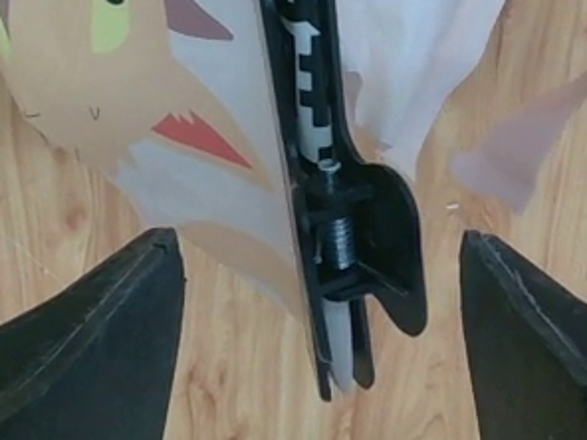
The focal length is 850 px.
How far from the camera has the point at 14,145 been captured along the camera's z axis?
0.329 m

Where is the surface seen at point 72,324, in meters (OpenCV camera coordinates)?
(-0.026, 0.012, 0.102)

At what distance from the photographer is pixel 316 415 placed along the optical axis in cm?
43.2

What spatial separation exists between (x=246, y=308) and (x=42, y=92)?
19.1 cm

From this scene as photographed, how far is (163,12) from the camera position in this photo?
178 mm

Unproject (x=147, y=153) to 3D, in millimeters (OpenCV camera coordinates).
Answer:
(-36, -17, 211)

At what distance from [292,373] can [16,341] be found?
0.326 meters

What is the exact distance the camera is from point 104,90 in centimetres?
20.5

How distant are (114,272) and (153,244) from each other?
1.6 centimetres

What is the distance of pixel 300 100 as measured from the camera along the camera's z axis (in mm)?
151

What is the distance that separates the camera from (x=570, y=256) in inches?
17.67

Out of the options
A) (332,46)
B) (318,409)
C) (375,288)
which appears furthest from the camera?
(318,409)

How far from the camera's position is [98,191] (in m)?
0.348

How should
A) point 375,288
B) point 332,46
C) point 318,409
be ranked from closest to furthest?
1. point 332,46
2. point 375,288
3. point 318,409

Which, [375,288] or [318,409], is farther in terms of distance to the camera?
[318,409]

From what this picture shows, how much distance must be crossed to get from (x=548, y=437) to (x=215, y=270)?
0.294 meters

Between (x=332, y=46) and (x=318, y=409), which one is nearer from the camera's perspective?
(x=332, y=46)

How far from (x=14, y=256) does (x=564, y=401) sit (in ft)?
0.971

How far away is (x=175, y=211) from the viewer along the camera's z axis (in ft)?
0.733

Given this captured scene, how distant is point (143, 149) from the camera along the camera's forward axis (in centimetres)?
21.1

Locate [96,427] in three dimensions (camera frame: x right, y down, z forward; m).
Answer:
(-0.022, 0.023, 0.098)

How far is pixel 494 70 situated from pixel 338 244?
0.819ft
